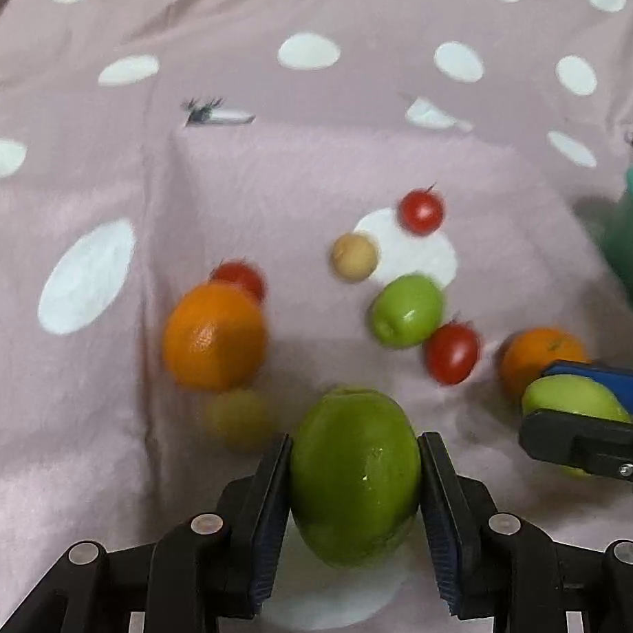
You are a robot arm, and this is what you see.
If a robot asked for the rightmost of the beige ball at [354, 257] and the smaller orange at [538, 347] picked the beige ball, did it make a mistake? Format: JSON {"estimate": "yes"}
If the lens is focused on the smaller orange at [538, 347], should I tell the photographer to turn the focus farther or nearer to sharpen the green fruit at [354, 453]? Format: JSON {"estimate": "nearer"}
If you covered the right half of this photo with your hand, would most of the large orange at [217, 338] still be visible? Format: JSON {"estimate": "yes"}
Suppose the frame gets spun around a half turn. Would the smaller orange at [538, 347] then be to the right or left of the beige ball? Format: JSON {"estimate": "left"}
